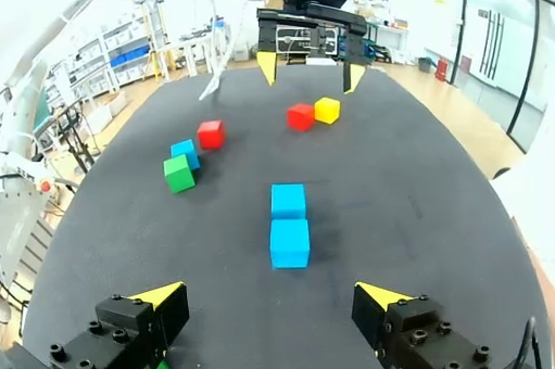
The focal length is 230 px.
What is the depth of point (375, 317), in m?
0.078
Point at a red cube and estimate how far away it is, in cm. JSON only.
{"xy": [212, 131], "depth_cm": 29.1}
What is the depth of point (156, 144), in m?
0.334
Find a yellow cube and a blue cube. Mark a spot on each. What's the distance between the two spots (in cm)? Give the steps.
Yellow cube: pixel (328, 107), depth: about 32.5 cm
Blue cube: pixel (289, 238), depth: about 17.5 cm
Difference in the image plane: about 18.8 cm
Depth difference = 32.5 - 17.5 = 15.0 cm
Distance = sqrt(difference in the image plane^2 + depth difference^2) = sqrt(18.8^2 + 15.0^2) = 24.1 cm
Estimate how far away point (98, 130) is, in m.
2.074
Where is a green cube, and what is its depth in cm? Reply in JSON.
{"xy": [176, 169], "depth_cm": 24.0}
